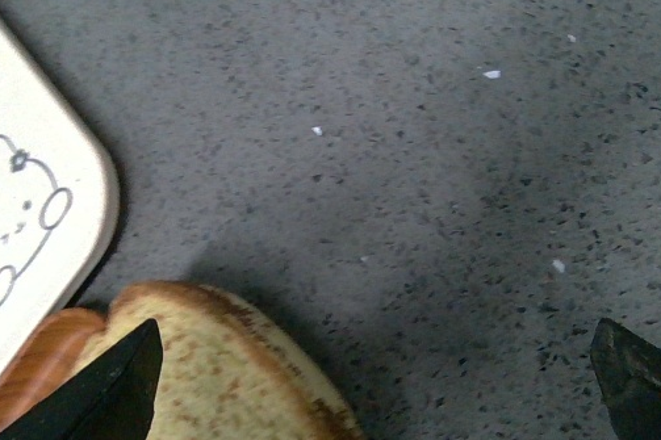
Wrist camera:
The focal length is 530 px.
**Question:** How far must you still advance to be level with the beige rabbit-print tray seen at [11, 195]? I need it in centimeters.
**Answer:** Approximately 13.6 centimeters.

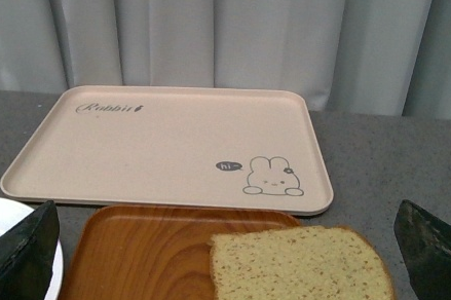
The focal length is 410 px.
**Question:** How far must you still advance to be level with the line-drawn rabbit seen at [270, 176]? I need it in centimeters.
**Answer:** Approximately 31.6 centimeters.

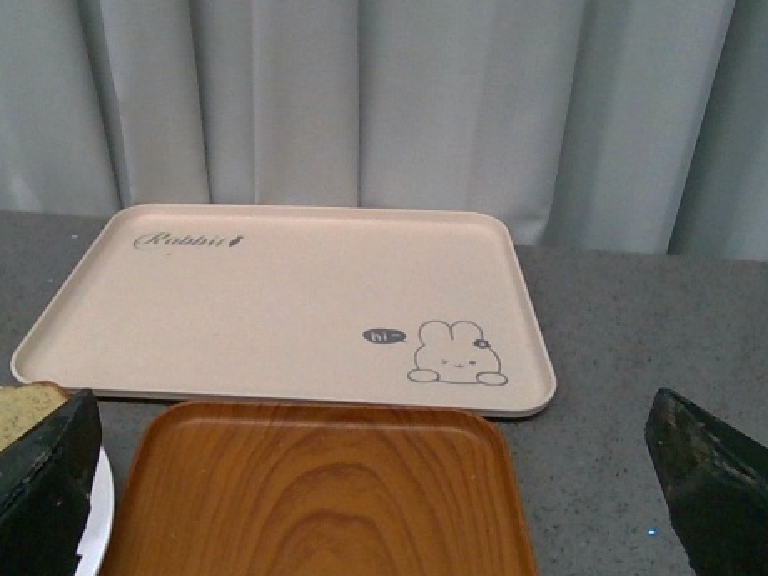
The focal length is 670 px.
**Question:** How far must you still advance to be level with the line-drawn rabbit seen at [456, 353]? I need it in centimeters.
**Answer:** Approximately 31.0 centimeters.

